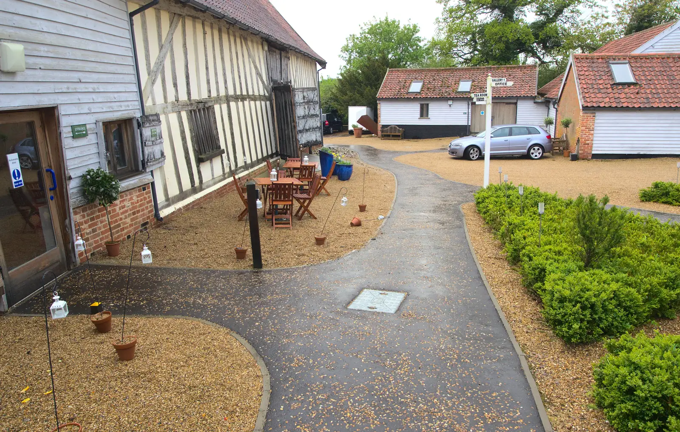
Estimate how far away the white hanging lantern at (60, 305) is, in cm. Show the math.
Edges: (55, 291), (60, 318)
Physical size ≈ 22.6 cm
Size in pixels = √((60 − 55)² + (318 − 291)²) = 27 px
Focal length ≈ 490 px
Distance = focal length × physical size / size in pixels = 490 × 22.6 / 27 = 410.1 cm
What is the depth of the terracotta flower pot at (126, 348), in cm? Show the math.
Edges: (126, 335), (126, 360)
Physical size ≈ 23.1 cm
Size in pixels = 360 − 335 = 25 px
Distance = focal length × physical size / size in pixels = 490 × 23.1 / 25 = 452.8 cm
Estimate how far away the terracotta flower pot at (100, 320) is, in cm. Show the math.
Edges: (103, 311), (103, 332)
Physical size ≈ 22.0 cm
Size in pixels = 332 − 311 = 21 px
Distance = focal length × physical size / size in pixels = 490 × 22.0 / 21 = 513.3 cm
